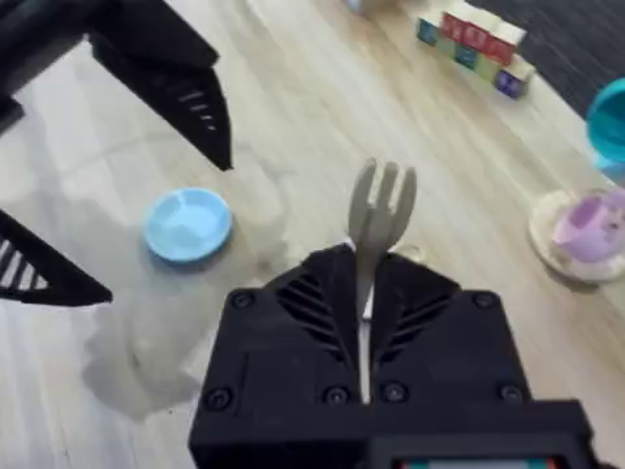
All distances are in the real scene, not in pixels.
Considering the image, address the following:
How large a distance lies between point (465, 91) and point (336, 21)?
194 mm

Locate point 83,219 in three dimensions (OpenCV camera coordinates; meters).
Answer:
(-0.215, -0.014, 0.475)

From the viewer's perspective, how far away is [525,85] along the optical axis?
0.526 meters

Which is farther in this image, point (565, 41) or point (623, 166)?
point (565, 41)

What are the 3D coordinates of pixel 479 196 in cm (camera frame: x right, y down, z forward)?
(17.1, -3.9, 47.3)

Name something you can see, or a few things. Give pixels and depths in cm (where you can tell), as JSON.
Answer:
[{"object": "blue plate", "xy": [189, 223], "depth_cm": 46.4}, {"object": "fork", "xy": [378, 206]}]

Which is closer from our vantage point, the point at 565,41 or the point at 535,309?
the point at 535,309

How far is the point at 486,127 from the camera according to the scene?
0.518 meters

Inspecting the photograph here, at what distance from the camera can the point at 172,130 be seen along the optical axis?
0.526 m

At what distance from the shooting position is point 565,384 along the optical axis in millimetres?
378

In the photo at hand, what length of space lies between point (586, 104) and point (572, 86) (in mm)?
97

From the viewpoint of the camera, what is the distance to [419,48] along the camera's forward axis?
0.583 m

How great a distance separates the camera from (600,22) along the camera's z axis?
1.889 m

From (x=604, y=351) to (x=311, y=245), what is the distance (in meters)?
0.275

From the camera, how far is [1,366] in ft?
1.340

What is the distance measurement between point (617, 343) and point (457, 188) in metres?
0.204

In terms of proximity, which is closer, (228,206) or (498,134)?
(228,206)

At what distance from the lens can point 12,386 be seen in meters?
0.400
